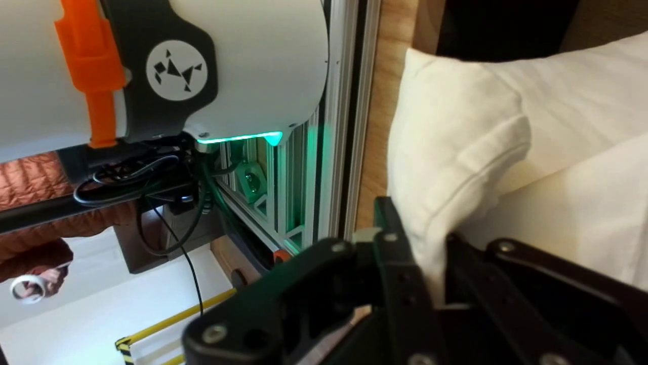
The depth of the surface at 77,307 is 310.3cm.
Along the camera's viewing axis, the surface at 417,163 is 14.1cm out.
The surface at 464,186 has a depth from the camera of 12.8cm.
The range from the camera to the surface at 329,247 is 11.8cm.
